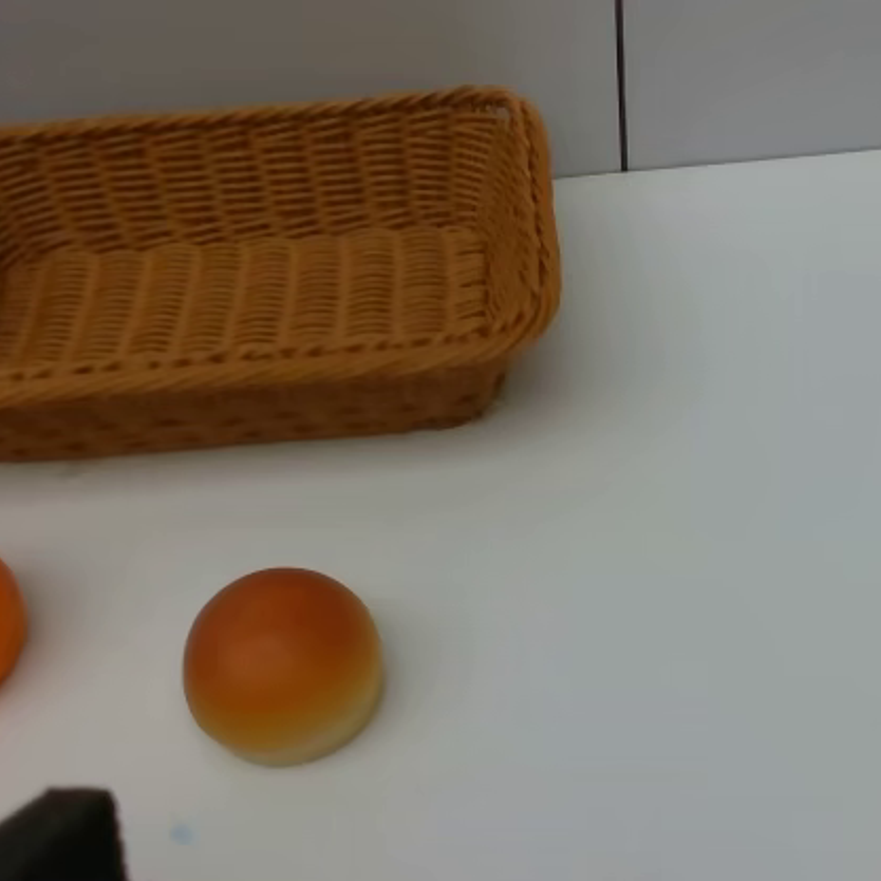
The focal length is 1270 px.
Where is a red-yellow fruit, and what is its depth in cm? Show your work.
Position in the image: (282, 662)
Endpoints: (184, 667), (383, 667)
Apparent span = 383 − 184 = 199 px
True span ≈ 6.4 cm
Distance from the camera = focal length × true span / apparent span = 1270 × 6.4 / 199 = 40.8 cm
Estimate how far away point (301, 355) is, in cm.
48.0
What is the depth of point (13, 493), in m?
0.530
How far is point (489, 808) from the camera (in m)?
0.415
